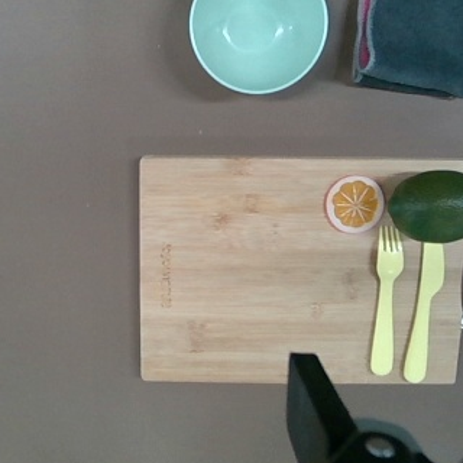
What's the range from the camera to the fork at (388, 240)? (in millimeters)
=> 549 millimeters
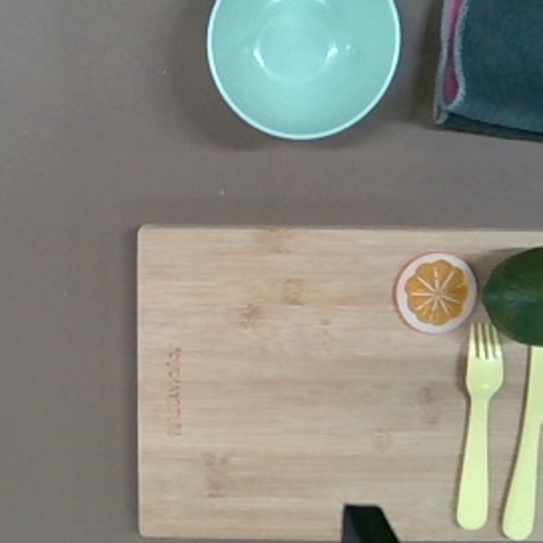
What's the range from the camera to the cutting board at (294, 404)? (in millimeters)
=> 566 millimeters
